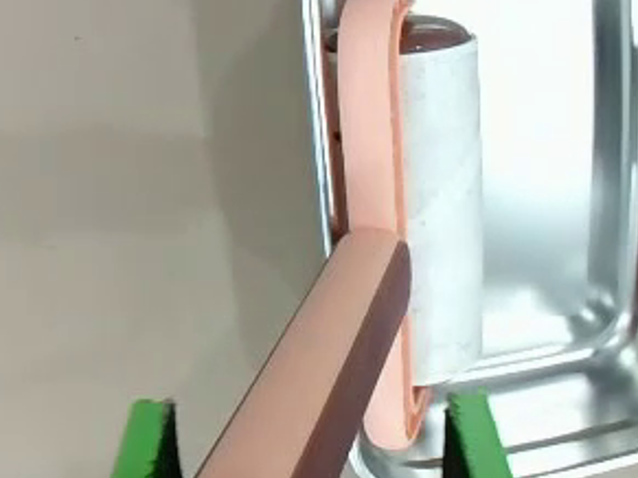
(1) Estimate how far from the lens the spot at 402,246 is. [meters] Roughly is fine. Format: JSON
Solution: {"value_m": 0.19}
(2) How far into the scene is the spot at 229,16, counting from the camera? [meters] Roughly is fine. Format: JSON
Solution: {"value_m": 0.23}
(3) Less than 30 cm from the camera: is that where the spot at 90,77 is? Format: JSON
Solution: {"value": true}
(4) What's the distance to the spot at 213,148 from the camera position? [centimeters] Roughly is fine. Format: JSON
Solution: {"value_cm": 25}
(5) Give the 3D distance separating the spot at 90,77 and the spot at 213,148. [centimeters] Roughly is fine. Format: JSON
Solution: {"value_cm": 4}
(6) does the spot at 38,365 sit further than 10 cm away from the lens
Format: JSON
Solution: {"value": true}
